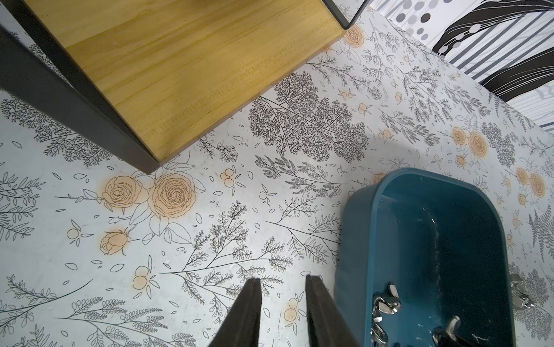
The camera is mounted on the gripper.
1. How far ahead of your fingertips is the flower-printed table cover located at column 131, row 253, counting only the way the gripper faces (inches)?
2.2 inches
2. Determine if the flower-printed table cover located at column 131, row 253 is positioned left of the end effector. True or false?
true
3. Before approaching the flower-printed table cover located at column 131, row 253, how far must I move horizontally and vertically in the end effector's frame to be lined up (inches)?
4.9 inches to the left / 1.6 inches down
